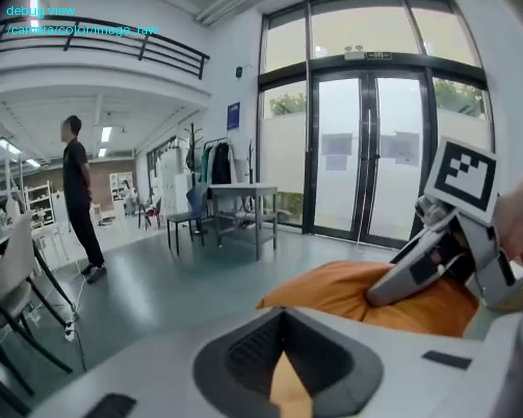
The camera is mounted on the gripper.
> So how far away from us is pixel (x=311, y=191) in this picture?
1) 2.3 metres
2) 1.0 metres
1)
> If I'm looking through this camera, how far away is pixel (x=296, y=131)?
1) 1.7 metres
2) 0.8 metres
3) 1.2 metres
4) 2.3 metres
4)
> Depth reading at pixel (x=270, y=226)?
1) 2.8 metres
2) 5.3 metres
1)
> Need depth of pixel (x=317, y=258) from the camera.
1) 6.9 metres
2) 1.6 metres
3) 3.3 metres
2)
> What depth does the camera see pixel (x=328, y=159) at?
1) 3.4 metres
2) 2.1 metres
2)
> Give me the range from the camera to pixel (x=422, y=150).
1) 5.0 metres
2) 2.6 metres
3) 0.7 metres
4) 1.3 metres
4)
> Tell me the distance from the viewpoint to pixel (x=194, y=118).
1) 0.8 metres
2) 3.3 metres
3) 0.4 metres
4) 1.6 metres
2)
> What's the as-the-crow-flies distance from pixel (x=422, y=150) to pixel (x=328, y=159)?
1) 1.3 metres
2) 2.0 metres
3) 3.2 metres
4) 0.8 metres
1)
